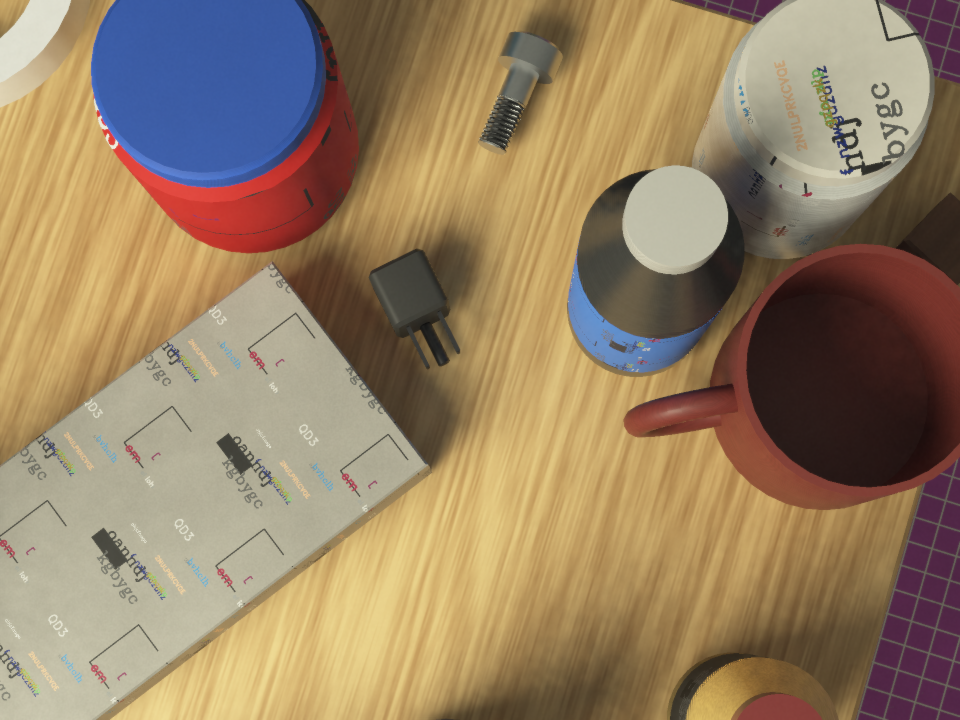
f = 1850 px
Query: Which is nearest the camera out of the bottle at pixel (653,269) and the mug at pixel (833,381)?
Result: bottle
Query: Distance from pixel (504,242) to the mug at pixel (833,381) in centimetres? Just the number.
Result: 13.5
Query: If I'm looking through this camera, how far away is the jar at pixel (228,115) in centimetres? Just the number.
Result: 59.8
